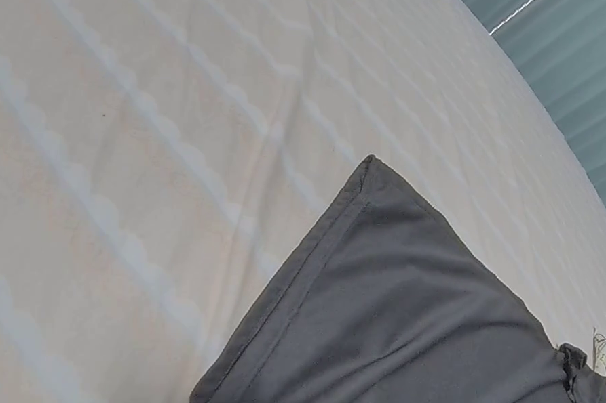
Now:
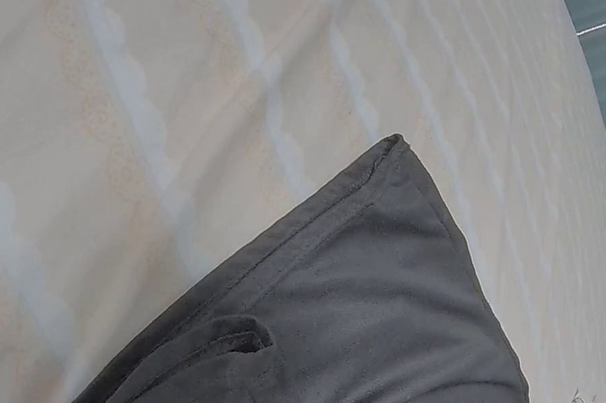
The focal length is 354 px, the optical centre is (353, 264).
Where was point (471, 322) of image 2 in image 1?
[470, 277]
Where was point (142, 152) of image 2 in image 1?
[216, 200]
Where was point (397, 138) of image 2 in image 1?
[371, 158]
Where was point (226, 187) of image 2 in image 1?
[273, 213]
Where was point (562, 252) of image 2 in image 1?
[534, 215]
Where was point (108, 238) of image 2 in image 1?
[210, 257]
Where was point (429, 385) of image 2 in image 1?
[454, 327]
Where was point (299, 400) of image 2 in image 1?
[363, 345]
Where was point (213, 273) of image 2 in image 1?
[281, 268]
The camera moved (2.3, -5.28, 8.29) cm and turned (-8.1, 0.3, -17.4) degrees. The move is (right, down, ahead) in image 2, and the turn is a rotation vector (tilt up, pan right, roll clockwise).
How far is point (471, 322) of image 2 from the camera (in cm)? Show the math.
Match in image 1: (470, 277)
Lens distortion: small
With the camera's turn undone = (470, 277) rotated by (8.1, -0.3, 17.4) degrees = (466, 262)
Shift in y = 262 - 322 = -60 px
Pixels from centre = 262 - 264 = -2 px
Depth = (focal length * move down - pixels from centre * move ahead) / shift = (354 * (-5.28) - (-2) * 8.29) / (-60) = (-1869.12 - (-16.58)) / (-60) = -1852.54 / (-60) = 30.9 cm
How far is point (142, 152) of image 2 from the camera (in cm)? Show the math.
Match in image 1: (216, 200)
Lens distortion: too large to triangulate
Depth ~ 14.6 cm
